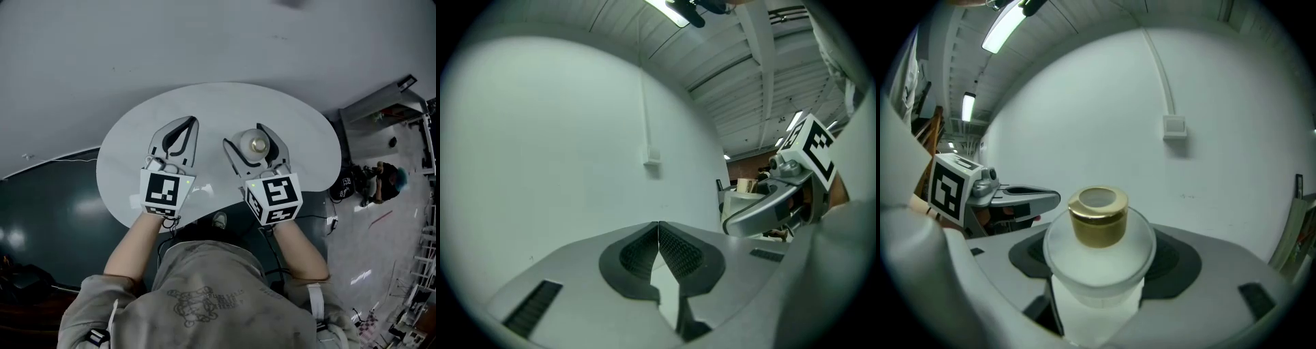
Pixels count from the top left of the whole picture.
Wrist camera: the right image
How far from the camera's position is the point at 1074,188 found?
1.771 feet

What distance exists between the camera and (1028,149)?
2.372ft

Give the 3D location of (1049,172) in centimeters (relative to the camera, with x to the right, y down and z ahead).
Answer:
(-31.9, -0.6, 62.0)

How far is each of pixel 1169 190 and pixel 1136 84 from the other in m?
0.48

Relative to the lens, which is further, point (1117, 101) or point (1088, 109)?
point (1088, 109)

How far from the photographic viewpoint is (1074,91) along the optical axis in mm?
508

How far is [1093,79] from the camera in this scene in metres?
0.46

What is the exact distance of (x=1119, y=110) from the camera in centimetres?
41.3

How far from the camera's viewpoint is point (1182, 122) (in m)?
0.28

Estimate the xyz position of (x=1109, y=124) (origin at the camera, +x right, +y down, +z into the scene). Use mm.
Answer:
(48, -222, 436)

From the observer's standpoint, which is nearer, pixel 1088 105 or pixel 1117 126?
pixel 1117 126

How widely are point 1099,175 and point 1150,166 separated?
227 millimetres

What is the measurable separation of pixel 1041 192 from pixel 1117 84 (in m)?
0.55

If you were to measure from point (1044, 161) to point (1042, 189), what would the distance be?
54.7cm

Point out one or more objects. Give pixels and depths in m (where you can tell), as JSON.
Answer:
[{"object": "gold cap", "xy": [1098, 218]}, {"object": "plain white wall", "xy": [1220, 89]}, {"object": "small box", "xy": [1174, 126], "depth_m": 0.291}]

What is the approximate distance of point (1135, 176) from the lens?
1.325ft

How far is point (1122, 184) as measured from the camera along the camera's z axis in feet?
1.41

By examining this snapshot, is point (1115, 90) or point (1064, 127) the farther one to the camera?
point (1064, 127)
